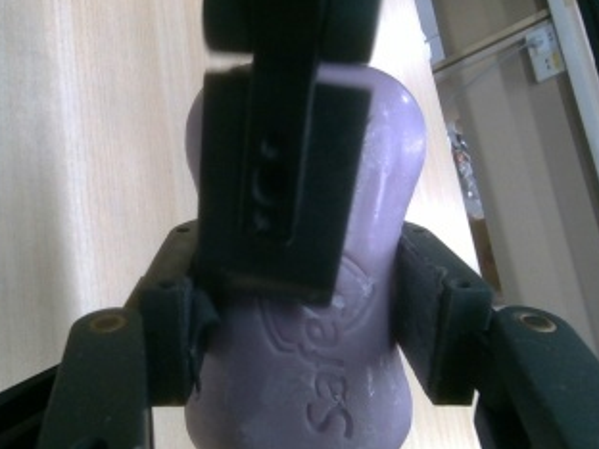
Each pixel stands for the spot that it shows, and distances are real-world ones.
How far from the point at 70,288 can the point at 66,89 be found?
0.283 ft

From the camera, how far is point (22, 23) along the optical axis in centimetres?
16.1

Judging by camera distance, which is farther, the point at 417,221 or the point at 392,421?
the point at 417,221

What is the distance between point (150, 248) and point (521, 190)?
75.9 centimetres

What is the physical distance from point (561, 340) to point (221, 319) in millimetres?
53

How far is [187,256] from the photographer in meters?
0.08

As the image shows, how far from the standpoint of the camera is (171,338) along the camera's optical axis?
0.06m

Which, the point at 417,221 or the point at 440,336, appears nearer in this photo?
the point at 440,336

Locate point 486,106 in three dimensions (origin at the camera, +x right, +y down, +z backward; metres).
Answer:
(0.362, -0.230, -0.848)

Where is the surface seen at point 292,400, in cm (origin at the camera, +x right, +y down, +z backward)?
(-0.1, 3.1, -7.4)

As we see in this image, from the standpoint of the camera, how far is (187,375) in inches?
2.65

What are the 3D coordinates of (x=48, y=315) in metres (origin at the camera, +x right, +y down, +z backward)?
(-0.095, 0.035, -0.150)

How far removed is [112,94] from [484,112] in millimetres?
810

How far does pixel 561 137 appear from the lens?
0.77 metres

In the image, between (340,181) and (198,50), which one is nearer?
(340,181)

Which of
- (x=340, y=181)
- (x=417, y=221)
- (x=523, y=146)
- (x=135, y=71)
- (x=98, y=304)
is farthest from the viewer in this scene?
(x=523, y=146)

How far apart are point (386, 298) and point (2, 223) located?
0.466 feet

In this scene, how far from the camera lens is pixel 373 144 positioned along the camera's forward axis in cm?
7.1

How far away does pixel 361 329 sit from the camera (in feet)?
0.25

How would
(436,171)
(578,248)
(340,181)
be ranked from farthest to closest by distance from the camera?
(578,248)
(436,171)
(340,181)

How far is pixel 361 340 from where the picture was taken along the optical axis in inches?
2.96

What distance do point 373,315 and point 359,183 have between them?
0.02m

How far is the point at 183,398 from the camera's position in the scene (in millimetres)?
68
